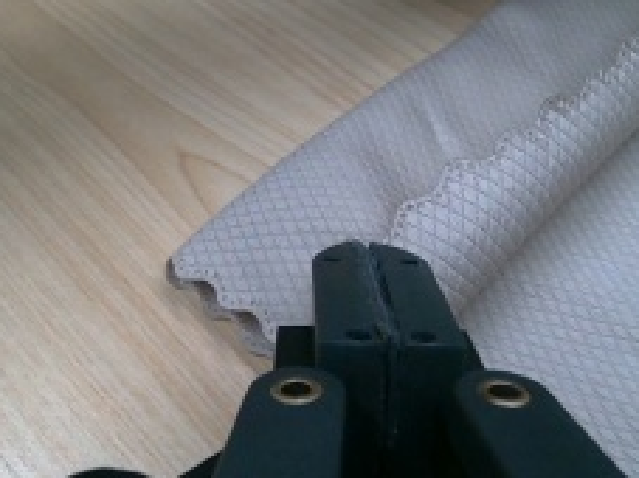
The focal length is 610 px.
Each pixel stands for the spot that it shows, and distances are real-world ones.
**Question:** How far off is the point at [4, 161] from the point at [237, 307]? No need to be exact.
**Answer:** 10 cm

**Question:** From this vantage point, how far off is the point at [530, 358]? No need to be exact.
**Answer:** 12 cm

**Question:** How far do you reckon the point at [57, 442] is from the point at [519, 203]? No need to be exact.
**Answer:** 11 cm

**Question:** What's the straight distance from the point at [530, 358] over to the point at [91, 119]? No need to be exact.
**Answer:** 14 cm

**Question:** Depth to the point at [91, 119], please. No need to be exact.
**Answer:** 19 cm

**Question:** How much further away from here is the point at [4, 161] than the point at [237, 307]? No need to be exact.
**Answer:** 6 cm

